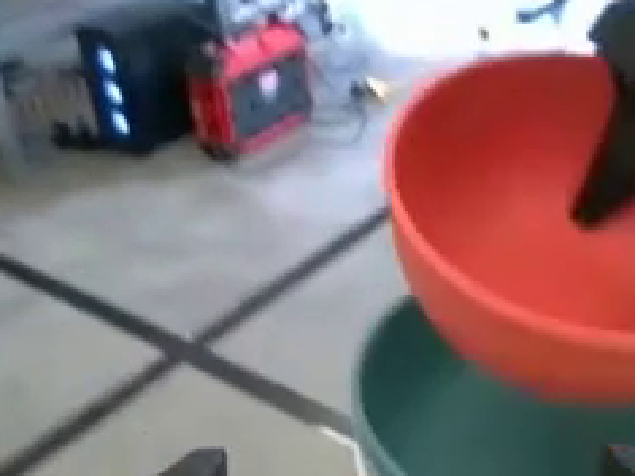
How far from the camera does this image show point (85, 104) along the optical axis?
402.1 centimetres

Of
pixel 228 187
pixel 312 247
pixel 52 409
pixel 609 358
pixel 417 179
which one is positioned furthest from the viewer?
pixel 228 187

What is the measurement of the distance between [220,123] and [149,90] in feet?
1.199

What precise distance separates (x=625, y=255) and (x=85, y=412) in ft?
6.663

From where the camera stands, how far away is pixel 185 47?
3.796 m

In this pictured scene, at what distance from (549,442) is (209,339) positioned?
210.0cm

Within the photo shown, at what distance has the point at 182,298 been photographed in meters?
2.670

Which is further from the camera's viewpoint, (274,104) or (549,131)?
(274,104)

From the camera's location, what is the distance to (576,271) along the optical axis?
36.3 cm

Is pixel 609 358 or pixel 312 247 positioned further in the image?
pixel 312 247

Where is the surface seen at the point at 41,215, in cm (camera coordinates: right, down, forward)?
(-104.8, -8.1, 337.9)

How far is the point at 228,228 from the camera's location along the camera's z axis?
3088 mm

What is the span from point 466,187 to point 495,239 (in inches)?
0.98

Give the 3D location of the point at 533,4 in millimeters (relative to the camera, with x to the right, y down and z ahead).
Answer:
(1171, -1250, 4860)

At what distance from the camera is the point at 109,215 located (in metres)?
3.307

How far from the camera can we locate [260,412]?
212.0 cm

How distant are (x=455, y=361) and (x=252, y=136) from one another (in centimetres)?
332.6

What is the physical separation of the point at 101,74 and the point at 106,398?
1.844m

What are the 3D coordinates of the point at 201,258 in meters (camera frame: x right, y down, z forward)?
(-0.381, 0.072, 2.899)

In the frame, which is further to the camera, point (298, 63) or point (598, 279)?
point (298, 63)

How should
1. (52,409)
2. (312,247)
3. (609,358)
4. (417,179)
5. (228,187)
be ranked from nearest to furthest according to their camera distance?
(609,358) → (417,179) → (52,409) → (312,247) → (228,187)

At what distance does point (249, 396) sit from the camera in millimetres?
2183

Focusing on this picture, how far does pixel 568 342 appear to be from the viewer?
25.9 cm
